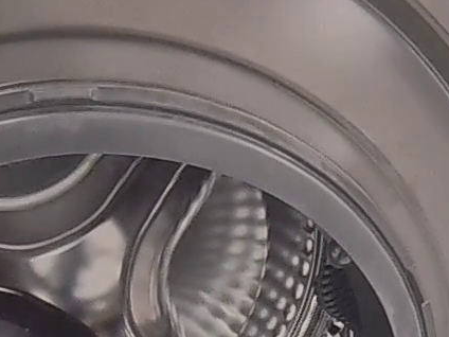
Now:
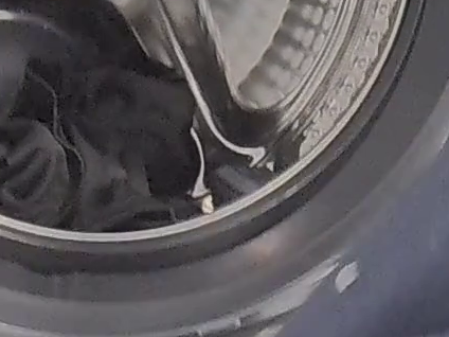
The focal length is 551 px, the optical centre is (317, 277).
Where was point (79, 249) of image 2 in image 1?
out of view
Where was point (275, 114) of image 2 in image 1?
out of view
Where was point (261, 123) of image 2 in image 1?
out of view
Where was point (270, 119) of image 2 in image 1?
out of view
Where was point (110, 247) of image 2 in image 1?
out of view
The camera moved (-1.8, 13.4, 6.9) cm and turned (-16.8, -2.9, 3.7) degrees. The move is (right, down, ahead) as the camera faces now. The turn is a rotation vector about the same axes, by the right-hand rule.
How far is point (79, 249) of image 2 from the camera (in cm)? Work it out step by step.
Same point in image 1: out of view, so can't triangulate
Depth ~ 28.1 cm
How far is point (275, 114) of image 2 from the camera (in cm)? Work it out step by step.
Same point in image 1: out of view, so can't triangulate
Depth ~ 55.6 cm
